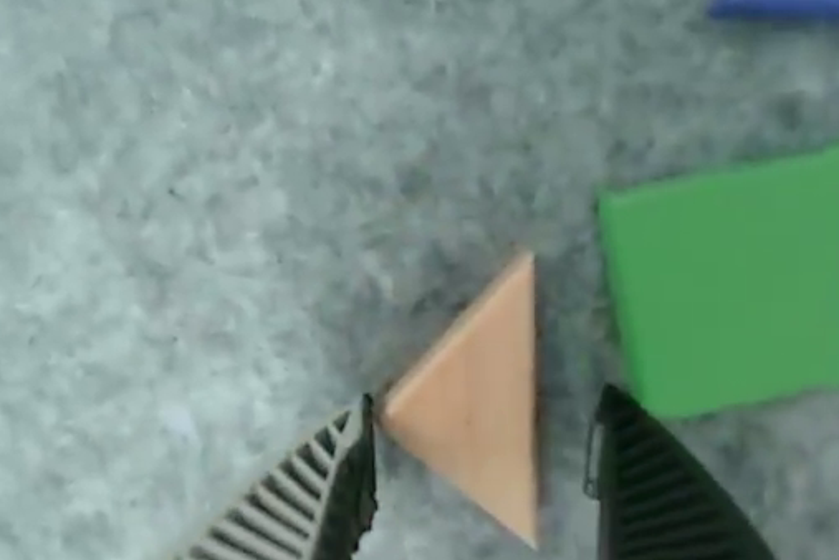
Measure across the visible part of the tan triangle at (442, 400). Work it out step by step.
Real size ≈ 2.3 cm
Edge pixels: (384, 401), (536, 399)
Size in the image = √((536 - 384)² + (401 - 399)²) = 152 px
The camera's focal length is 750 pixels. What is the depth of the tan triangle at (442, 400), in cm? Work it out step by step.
Depth = focal length × real size / size in the image = 750 × 2.3 / 152 = 11.3 cm
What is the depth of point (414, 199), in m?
0.113
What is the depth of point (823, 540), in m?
0.130
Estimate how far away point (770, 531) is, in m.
0.129
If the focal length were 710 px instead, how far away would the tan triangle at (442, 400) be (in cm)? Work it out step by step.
Depth = focal length × real size / size in the image = 710 × 2.3 / 152 = 10.7 cm
